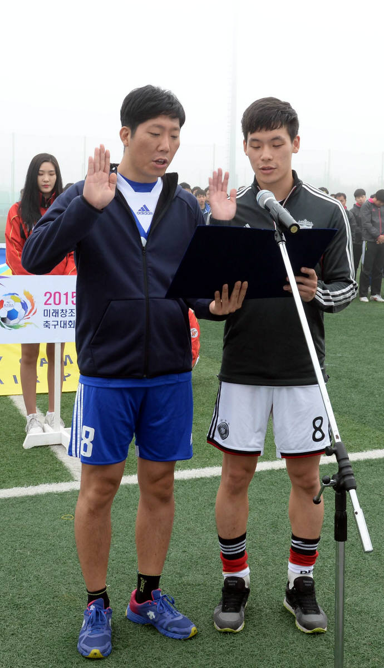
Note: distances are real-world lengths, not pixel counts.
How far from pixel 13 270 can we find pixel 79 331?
268cm

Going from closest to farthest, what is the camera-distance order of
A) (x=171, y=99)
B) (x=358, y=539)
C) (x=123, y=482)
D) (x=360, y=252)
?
(x=171, y=99) < (x=358, y=539) < (x=123, y=482) < (x=360, y=252)

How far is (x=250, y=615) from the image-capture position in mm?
2785

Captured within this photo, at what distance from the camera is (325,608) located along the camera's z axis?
2818 millimetres

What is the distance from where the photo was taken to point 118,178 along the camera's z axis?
2.46 meters

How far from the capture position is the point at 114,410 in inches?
96.9

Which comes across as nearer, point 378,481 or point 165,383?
point 165,383

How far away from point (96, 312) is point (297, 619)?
1414 millimetres

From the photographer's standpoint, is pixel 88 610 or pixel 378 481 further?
pixel 378 481

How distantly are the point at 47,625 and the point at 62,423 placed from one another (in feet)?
7.59

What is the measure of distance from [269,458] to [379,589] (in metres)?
1.61

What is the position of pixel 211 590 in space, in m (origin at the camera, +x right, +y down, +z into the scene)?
(0.08, 1.08, 2.96)

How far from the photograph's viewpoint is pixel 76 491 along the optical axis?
3.94m

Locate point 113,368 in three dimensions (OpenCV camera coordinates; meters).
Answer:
(-0.27, 0.12, 2.43)

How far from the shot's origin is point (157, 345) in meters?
2.46

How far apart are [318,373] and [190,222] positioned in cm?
96

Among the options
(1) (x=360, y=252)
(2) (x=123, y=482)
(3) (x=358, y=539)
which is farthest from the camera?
(1) (x=360, y=252)

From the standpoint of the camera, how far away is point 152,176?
95.8 inches

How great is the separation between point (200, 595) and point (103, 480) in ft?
2.56

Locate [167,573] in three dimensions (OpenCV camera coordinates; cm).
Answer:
(-11, 105, 308)

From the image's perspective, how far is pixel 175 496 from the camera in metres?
3.88

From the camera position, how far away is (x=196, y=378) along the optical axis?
6.68 meters
